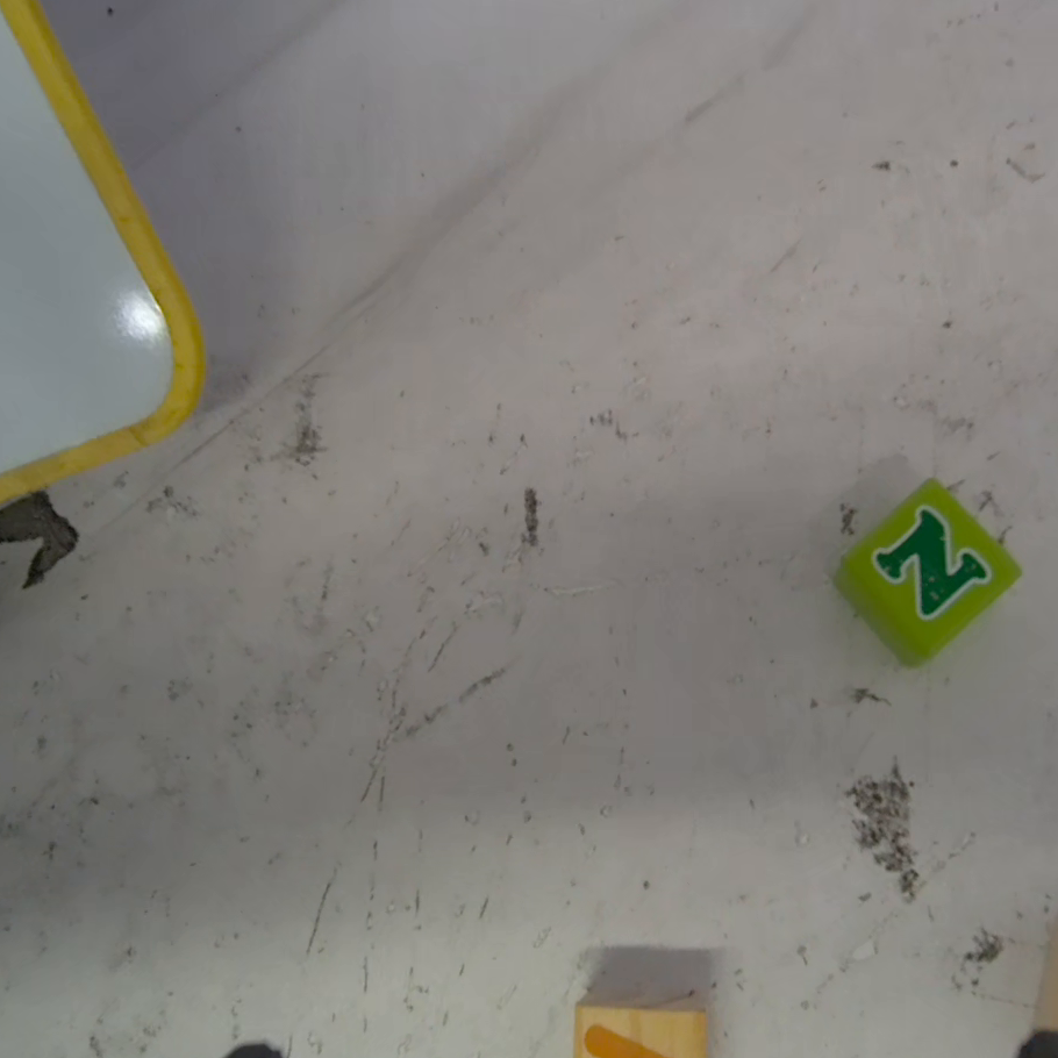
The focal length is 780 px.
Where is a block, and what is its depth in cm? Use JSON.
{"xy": [922, 577], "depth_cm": 17.8}
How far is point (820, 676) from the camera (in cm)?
19.7
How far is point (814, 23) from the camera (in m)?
0.233
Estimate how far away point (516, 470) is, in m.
0.219
